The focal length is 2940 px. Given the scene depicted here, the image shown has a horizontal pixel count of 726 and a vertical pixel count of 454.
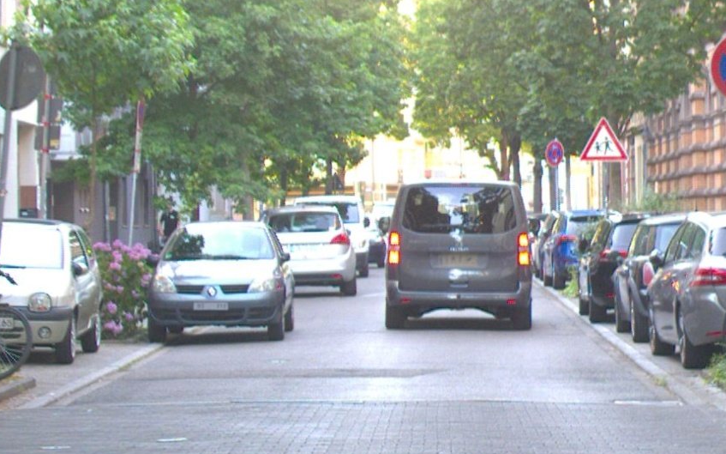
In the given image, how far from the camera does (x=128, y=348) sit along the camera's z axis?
3248 centimetres

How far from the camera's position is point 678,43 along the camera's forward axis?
161ft

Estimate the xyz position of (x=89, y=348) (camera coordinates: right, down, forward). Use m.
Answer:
(-2.76, 1.21, 29.88)

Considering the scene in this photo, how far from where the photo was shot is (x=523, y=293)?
118 ft

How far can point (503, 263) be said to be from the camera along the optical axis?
3597 centimetres

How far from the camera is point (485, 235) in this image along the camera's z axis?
3614 centimetres

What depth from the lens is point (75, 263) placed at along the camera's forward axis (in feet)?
103

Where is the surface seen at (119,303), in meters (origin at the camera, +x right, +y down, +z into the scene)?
(-2.89, 0.90, 35.03)

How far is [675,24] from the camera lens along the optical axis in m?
49.2

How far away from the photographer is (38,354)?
25.8 metres

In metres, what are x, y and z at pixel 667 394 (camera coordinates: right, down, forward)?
(2.54, 1.39, 24.50)

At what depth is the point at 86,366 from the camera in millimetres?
28977
